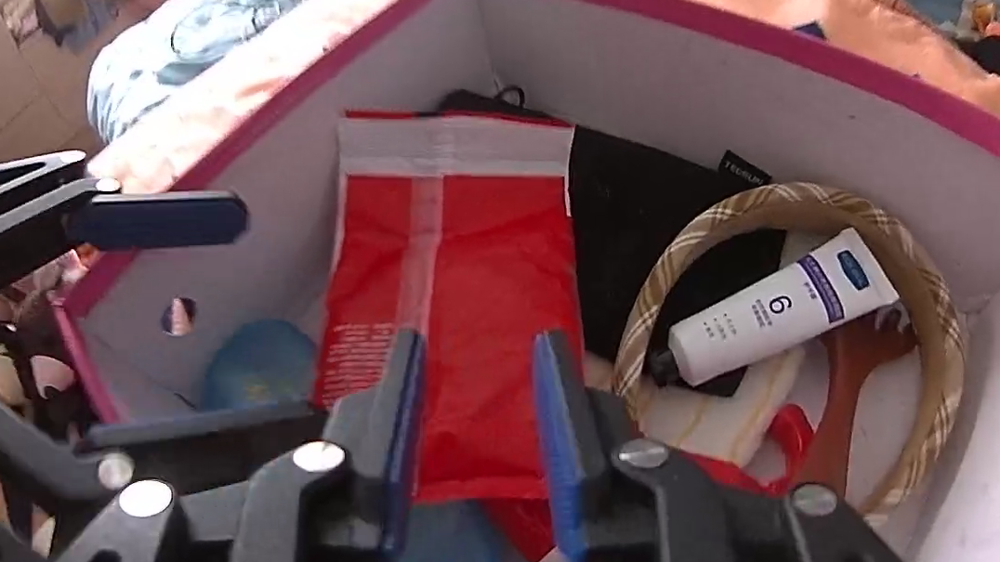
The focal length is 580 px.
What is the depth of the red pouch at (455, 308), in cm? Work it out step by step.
Physical span ≈ 9.6 cm
Opposite edges: (326, 299), (580, 317)
Span in the image = sqrt((580 - 326)^2 + (317 - 299)^2) = 255 px
Distance from the camera = focal length * physical span / span in the image = 580 * 9.6 / 255 = 21.8 cm
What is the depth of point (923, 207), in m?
0.179
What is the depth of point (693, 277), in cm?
22.1
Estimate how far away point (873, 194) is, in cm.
19.5
